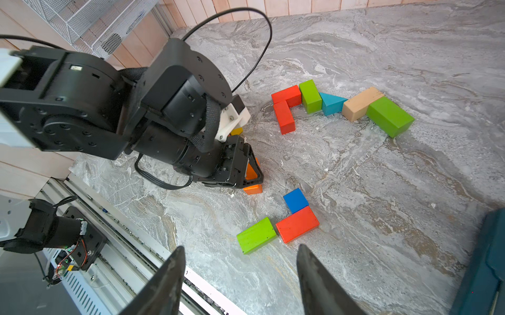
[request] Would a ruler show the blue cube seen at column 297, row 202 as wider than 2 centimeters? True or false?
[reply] true
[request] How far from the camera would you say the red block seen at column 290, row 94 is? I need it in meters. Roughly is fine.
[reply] 0.38 meters
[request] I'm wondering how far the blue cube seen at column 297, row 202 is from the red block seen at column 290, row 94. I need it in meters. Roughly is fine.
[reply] 0.22 meters
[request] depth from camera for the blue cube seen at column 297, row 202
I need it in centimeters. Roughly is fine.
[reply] 28 centimeters
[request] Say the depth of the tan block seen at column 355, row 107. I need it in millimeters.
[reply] 321 millimeters
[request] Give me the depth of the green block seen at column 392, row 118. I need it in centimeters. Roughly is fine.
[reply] 29 centimeters
